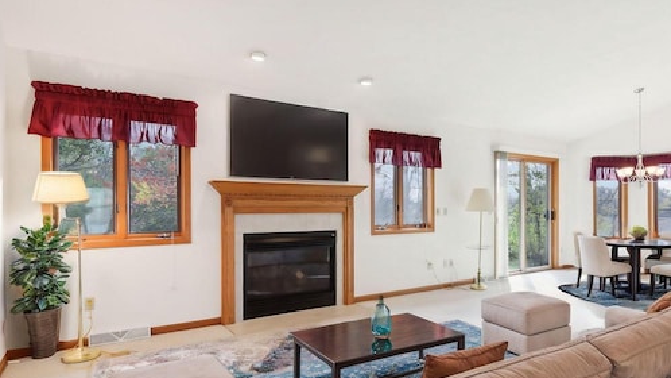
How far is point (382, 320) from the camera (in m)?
2.871
